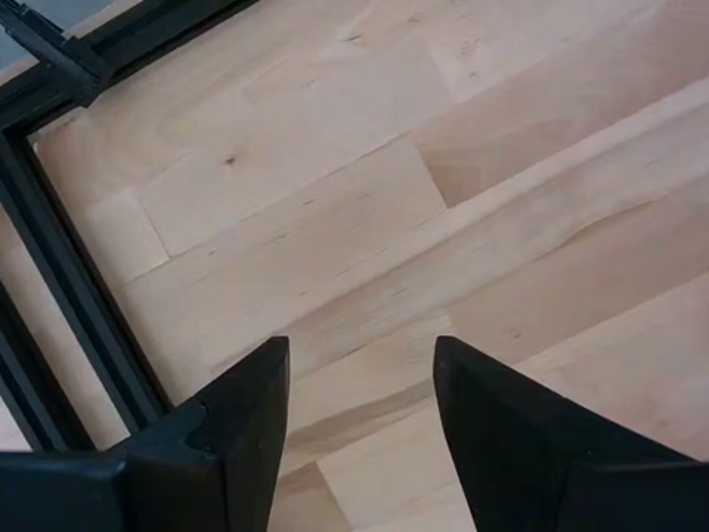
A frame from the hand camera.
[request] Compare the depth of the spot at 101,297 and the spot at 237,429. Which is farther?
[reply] The spot at 101,297 is the farther one.
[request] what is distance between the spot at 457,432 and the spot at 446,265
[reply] 17.9 centimetres or so.
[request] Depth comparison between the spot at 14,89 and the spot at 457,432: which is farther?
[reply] I think the spot at 14,89.
